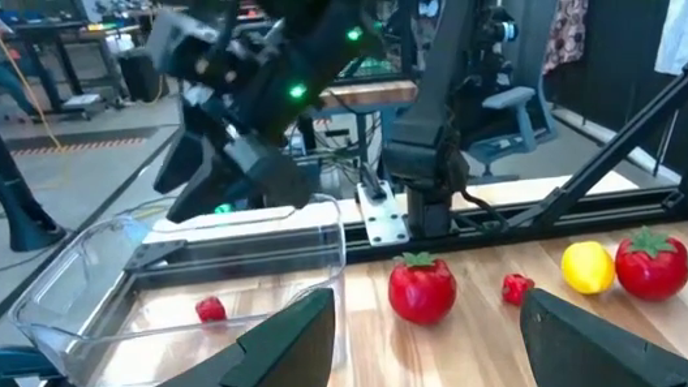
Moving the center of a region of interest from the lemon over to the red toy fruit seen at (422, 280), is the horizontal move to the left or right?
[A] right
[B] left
B
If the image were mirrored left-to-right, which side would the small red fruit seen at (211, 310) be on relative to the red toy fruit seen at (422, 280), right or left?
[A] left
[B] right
B
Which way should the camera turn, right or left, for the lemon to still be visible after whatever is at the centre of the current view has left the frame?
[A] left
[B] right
B
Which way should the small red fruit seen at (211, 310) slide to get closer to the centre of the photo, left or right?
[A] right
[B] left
A
